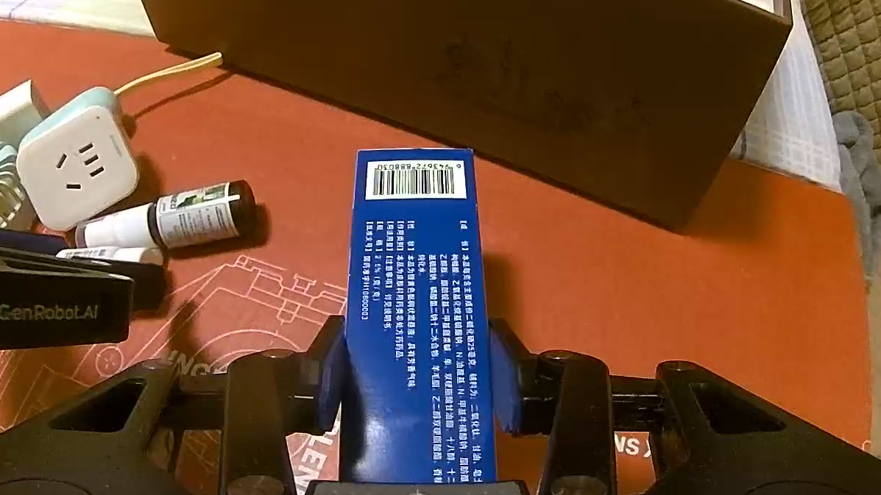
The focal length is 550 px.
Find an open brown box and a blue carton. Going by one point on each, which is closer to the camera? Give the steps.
Open brown box: at (455, 22), depth ≈ 20.4 cm
Blue carton: at (419, 279), depth ≈ 13.7 cm
Comparison: 13.7 < 20.4
Closer to the camera: blue carton
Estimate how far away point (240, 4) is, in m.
0.258
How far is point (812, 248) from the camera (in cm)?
22.2
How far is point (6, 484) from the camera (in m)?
0.046
